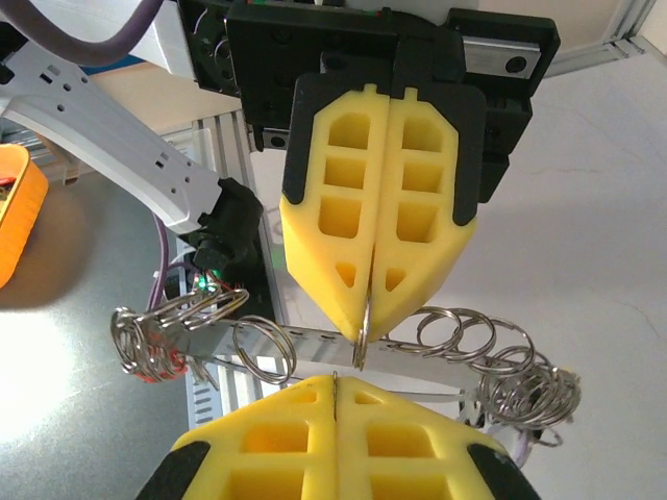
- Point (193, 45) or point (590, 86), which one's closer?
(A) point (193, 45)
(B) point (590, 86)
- A
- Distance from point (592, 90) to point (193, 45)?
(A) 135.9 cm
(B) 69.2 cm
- B
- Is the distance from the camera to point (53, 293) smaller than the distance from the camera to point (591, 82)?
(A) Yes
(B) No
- A
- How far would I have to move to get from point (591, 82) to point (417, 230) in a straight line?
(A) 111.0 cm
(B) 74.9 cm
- B
